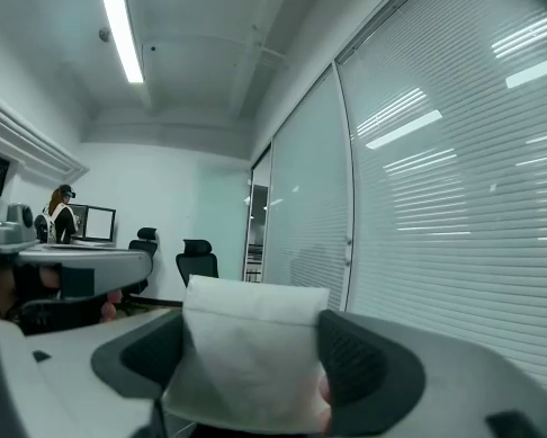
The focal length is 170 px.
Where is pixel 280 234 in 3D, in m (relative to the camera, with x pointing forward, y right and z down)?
(1.435, 0.063, 0.133)

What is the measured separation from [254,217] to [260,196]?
384 mm

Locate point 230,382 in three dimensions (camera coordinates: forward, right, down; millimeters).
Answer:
(68, -20, 90)

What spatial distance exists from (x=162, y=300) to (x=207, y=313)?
2.799m

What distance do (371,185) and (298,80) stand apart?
1362mm

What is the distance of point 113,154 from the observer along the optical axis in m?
1.910

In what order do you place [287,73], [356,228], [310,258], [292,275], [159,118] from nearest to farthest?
1. [356,228]
2. [310,258]
3. [292,275]
4. [287,73]
5. [159,118]

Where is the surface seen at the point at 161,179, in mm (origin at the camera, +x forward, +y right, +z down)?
(2202, -1669, -626)

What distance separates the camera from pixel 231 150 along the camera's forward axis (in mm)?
2659

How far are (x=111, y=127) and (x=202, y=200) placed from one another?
211.4 cm

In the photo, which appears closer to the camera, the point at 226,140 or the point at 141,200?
the point at 141,200

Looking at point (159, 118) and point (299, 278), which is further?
point (159, 118)

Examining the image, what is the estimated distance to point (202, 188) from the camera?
242.7 centimetres

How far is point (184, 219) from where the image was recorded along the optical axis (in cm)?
229.1

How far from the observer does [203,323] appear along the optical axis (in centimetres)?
7.8

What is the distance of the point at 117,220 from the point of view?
1.896 m

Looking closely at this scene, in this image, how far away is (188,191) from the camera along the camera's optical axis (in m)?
2.346

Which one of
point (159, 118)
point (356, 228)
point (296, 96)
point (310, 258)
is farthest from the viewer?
point (159, 118)

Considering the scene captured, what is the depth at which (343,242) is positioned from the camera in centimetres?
79.7

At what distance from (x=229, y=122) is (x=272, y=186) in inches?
72.25

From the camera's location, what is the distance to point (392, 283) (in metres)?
0.545

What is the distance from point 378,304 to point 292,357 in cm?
68.1

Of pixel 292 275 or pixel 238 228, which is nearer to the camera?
pixel 292 275
